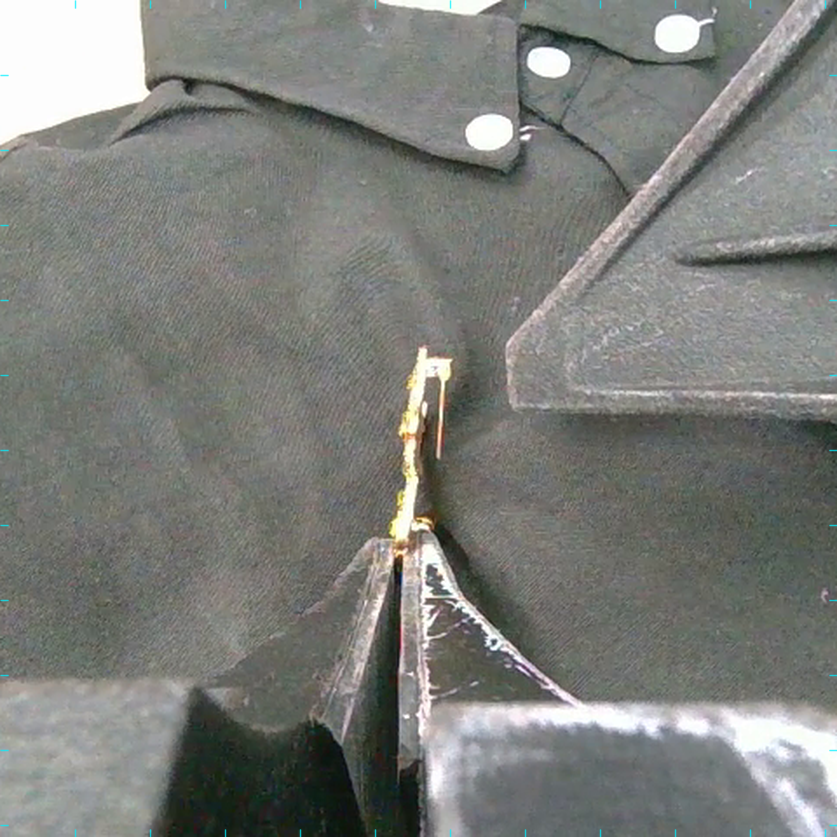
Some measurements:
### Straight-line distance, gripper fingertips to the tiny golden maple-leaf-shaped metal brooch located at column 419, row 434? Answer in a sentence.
Distance from the claw tips to the tiny golden maple-leaf-shaped metal brooch located at column 419, row 434 is estimated at 2.4cm.

